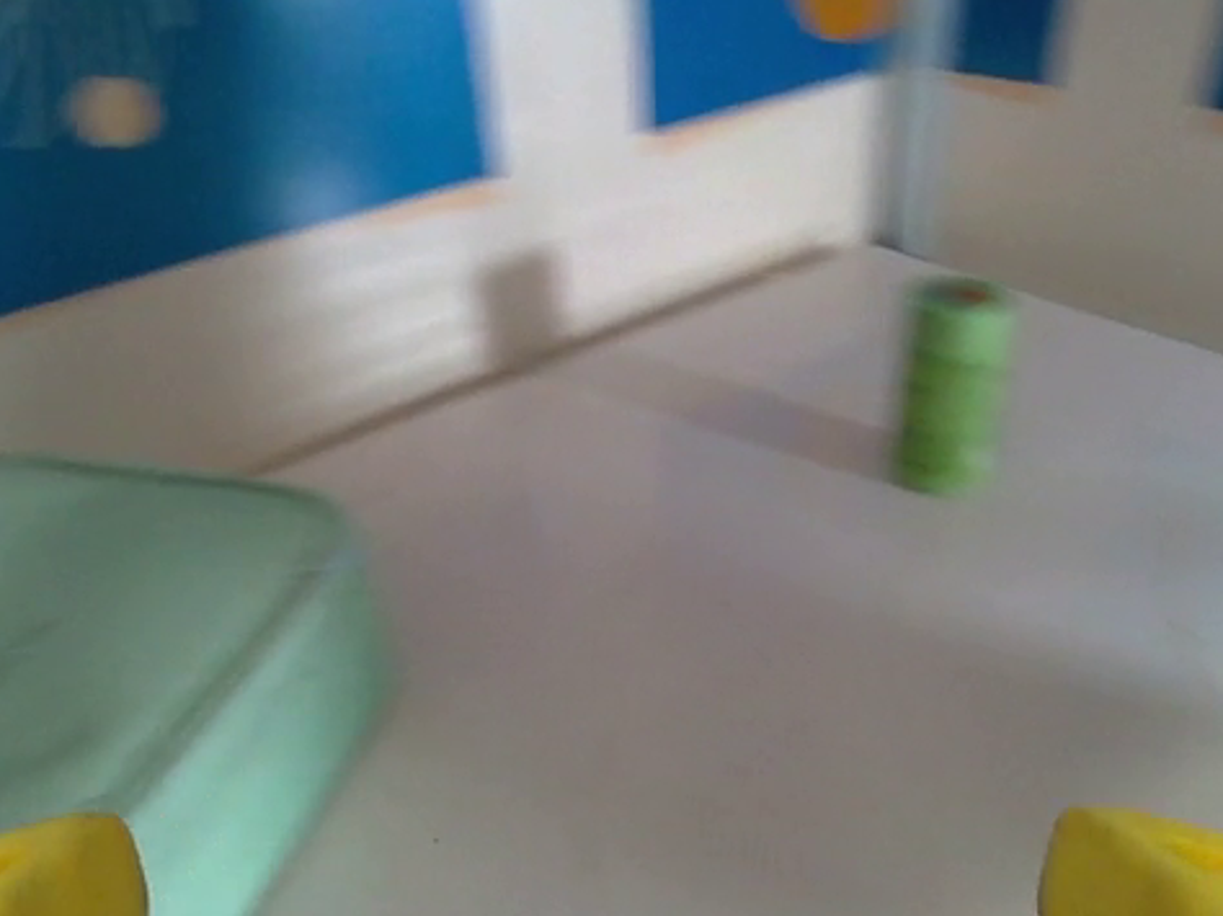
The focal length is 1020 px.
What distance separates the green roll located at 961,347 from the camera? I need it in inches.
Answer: The depth is 19.6 in.
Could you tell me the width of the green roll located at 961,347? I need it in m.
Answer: Approximately 0.051 m.
